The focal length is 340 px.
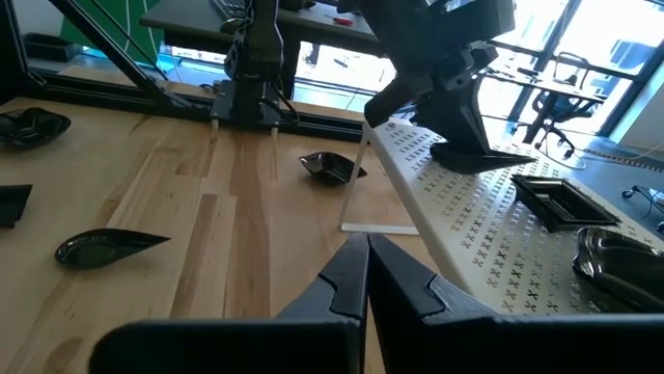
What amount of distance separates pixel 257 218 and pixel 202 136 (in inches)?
8.95

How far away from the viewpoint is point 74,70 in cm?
63.6

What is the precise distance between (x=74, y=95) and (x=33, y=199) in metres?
0.272

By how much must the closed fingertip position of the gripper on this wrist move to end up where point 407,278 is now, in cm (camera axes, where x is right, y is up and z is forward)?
(0.4, -0.1, -3.7)

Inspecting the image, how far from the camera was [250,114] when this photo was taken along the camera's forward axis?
0.614 meters

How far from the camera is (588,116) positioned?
3.379 metres

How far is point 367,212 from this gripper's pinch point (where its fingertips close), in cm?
38.6

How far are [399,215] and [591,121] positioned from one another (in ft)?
15.133

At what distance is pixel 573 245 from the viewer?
24.5cm

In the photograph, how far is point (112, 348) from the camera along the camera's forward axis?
0.034 m

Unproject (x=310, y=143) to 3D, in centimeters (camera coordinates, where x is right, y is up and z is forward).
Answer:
(-5.2, 8.1, 63.5)

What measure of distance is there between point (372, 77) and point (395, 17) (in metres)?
3.237

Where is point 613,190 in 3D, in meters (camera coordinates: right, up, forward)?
(2.560, -0.034, 3.091)

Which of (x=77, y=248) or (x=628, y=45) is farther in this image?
(x=628, y=45)

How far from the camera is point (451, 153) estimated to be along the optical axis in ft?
1.075

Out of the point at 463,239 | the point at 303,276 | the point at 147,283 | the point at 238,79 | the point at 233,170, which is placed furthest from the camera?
the point at 238,79

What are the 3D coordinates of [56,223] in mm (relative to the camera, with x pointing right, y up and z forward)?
(-295, -38, 347)

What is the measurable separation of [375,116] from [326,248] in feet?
0.626

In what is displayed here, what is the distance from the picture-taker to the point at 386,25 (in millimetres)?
303

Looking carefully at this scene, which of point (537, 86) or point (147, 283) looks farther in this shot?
point (537, 86)

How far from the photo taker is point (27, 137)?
1.412ft

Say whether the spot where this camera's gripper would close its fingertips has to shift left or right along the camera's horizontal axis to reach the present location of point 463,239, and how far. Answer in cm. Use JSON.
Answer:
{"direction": "right", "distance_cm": 7.3}

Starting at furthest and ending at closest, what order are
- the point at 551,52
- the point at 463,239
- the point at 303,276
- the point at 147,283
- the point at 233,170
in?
1. the point at 551,52
2. the point at 233,170
3. the point at 303,276
4. the point at 147,283
5. the point at 463,239

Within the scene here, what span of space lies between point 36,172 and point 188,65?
279.6 centimetres

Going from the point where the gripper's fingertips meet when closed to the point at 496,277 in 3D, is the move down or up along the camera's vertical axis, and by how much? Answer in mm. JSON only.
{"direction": "down", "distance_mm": 35}

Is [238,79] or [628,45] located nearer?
[238,79]

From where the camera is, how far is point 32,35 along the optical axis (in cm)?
265.7
